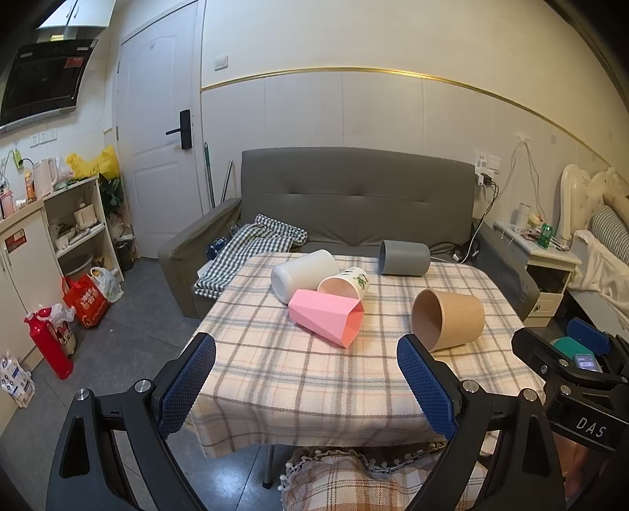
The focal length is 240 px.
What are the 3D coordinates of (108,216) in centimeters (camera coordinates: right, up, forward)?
(-151.3, 40.4, 137.2)

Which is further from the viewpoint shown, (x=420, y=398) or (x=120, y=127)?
(x=120, y=127)

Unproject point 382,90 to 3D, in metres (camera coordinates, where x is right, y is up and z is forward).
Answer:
(0.367, 0.857, 0.885)

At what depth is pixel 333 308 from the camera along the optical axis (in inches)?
12.24

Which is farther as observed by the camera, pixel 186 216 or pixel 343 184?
pixel 186 216

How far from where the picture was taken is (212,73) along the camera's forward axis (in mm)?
968

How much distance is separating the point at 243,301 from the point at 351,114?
3.395ft

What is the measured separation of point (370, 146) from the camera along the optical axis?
3.423 ft

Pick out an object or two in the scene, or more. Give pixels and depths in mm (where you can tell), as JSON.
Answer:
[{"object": "checked cloth", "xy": [252, 252]}, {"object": "brown paper cup", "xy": [452, 320], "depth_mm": 264}, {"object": "plaid-clothed table", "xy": [315, 377], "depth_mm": 279}, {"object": "pink faceted cup", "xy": [326, 317], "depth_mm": 313}, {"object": "red bottle", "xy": [49, 342]}, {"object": "plain white cup", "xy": [303, 273], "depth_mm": 392}]

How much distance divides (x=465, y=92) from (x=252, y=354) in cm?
139.8

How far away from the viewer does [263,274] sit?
1.643 ft

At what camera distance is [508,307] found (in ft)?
1.21

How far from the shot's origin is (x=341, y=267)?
1.722ft

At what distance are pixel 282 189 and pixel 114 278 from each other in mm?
1260

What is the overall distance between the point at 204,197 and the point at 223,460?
1.38 metres

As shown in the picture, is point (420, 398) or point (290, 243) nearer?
point (420, 398)

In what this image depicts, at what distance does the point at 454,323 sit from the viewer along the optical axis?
265 mm

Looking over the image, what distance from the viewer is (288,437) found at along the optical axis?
0.27 meters
